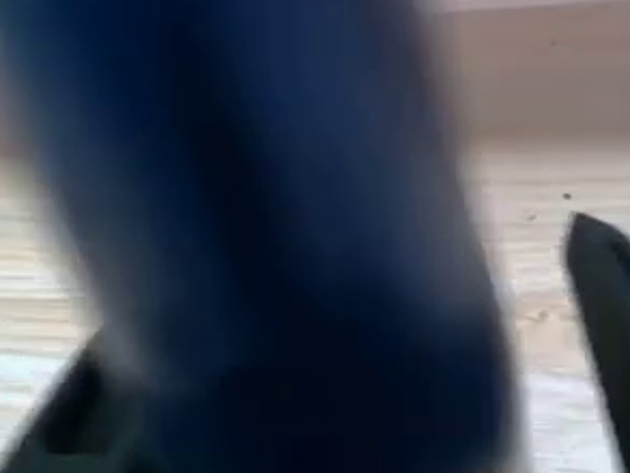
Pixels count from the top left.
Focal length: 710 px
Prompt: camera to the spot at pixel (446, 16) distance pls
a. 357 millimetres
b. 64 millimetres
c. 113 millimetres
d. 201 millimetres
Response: a

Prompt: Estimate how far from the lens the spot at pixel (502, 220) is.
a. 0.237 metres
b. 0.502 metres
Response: a

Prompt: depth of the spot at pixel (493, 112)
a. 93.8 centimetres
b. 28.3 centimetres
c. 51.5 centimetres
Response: b

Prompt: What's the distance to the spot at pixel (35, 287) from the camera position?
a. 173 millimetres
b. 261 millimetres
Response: b

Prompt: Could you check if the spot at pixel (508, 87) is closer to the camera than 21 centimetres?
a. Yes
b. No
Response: b

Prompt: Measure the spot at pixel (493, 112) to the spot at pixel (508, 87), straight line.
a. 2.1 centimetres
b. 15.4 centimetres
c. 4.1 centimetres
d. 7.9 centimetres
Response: a

